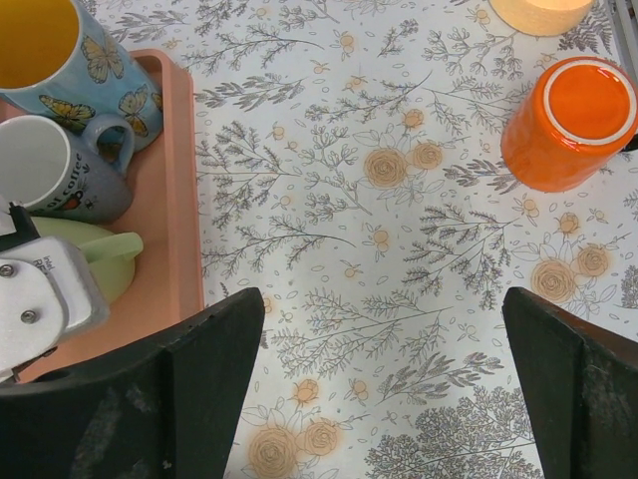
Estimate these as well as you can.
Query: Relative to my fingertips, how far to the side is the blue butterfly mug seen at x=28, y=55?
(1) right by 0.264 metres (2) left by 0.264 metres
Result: 2
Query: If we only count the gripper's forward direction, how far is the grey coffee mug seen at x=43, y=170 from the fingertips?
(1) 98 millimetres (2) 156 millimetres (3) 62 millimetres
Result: 2
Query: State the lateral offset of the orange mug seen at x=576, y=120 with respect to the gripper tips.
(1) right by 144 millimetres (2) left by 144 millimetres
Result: 1
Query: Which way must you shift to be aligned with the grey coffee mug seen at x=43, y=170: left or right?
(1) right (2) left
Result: 2
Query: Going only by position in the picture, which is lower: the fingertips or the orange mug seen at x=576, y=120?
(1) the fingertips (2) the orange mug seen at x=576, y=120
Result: 1
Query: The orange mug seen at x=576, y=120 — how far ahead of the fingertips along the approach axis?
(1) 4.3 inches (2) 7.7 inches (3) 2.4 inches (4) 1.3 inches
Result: 2
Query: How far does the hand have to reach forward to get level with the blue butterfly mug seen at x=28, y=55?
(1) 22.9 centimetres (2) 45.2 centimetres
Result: 1
